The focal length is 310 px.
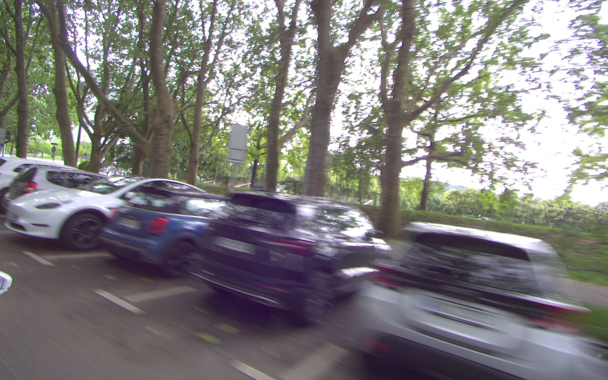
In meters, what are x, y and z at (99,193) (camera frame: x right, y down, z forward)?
(-4.23, -0.10, 6.41)

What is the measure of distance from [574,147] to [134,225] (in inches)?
1061

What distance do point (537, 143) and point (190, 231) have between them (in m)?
13.4

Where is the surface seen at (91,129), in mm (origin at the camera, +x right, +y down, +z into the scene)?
(-19691, -6125, 28846)

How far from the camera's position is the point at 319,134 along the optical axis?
8095 millimetres

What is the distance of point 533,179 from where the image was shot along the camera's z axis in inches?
832

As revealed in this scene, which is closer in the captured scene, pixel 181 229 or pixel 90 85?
pixel 181 229

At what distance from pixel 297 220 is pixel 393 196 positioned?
11.2 meters

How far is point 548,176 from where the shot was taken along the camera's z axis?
20.7 m

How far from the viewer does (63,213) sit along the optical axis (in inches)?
225

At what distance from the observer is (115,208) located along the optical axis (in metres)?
5.50

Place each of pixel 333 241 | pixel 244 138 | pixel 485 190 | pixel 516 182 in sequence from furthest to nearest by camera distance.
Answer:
pixel 485 190 → pixel 516 182 → pixel 244 138 → pixel 333 241

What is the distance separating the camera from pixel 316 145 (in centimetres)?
812

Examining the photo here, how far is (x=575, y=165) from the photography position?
71.3 feet

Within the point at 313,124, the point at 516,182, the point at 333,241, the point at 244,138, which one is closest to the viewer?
the point at 333,241

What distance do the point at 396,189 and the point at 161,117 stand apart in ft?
33.5

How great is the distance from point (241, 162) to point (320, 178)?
333 cm

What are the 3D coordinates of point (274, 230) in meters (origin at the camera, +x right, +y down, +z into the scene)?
(-0.35, 0.35, 3.56)

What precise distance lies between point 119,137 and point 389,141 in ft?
94.3

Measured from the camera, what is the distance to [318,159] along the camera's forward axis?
26.7 feet

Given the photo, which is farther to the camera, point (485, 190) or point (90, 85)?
point (485, 190)

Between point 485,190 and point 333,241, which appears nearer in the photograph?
point 333,241

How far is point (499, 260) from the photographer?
2830mm
